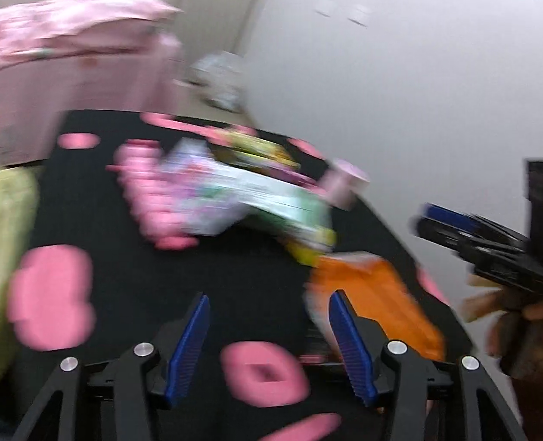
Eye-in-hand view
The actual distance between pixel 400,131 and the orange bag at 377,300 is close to 77.8 centimeters.
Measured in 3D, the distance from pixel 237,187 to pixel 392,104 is 82.0 centimeters.
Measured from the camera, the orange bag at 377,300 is 22.5 centimeters away.
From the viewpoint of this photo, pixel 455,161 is 63.8 centimeters away.
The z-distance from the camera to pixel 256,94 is 173.1 centimeters.
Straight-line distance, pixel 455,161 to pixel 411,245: 31.3 centimeters.
